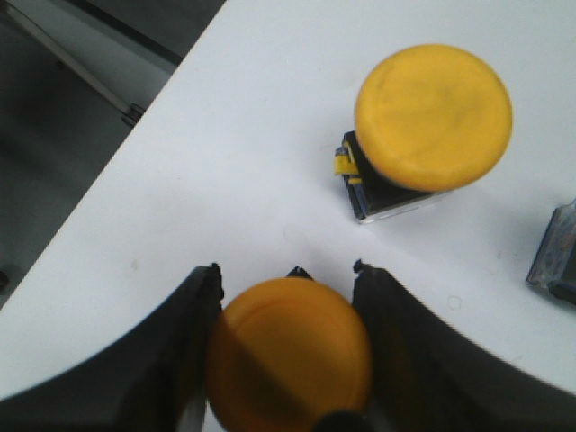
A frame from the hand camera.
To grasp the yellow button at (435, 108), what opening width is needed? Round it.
4 cm.
